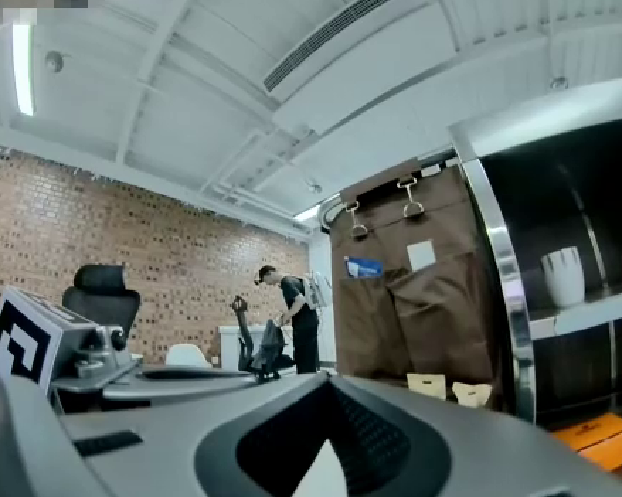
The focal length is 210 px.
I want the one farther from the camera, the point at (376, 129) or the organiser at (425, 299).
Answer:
Farther: the point at (376, 129)
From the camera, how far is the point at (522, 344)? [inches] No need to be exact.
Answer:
It's 6 in away.
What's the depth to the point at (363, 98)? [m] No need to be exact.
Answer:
Depth: 1.71 m.
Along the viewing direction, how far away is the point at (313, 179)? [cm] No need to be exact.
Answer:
I'd say 307 cm.
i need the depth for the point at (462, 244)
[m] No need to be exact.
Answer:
0.26 m or so.
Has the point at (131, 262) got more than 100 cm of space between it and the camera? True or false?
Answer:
True
